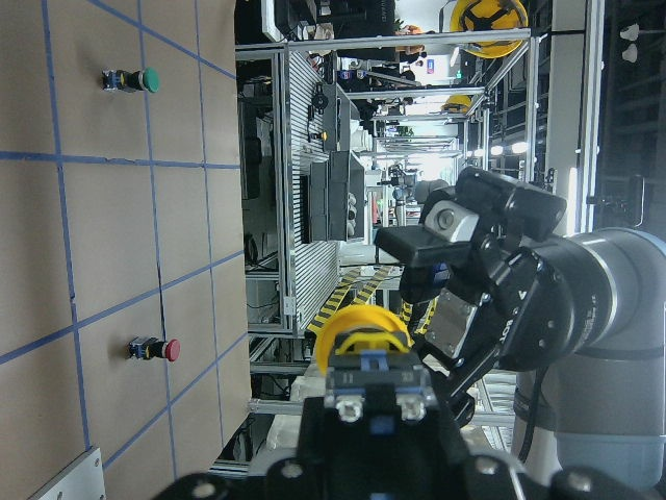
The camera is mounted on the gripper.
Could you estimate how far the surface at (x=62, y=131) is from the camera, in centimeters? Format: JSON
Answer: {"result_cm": 66.8}
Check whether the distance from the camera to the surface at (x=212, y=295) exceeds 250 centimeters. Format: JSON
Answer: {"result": false}
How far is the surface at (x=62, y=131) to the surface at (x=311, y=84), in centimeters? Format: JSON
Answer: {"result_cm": 186.0}
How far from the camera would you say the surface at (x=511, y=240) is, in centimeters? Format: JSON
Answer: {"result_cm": 23.9}
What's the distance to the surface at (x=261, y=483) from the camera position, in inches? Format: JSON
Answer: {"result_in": 4.5}
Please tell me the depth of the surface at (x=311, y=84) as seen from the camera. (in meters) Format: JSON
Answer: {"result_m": 2.388}
